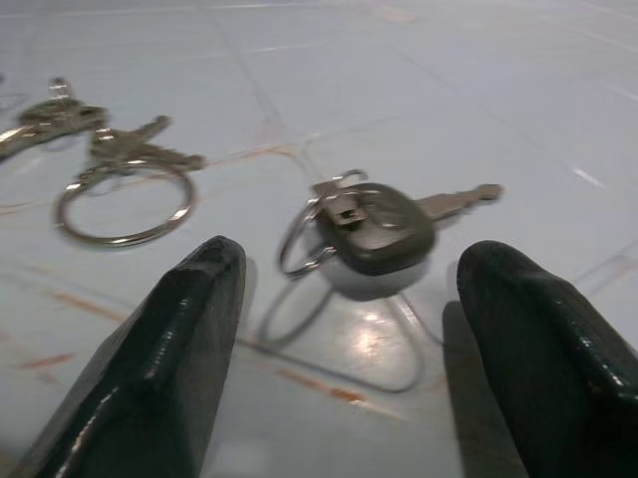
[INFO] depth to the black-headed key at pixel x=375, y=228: 11 centimetres
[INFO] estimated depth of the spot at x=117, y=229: 12 centimetres
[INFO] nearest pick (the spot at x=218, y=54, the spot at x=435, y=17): the spot at x=218, y=54
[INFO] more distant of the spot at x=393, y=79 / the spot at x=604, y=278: the spot at x=393, y=79
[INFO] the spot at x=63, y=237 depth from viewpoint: 11 centimetres
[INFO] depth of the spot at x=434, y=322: 10 centimetres
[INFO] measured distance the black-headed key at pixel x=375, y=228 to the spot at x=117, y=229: 8 centimetres
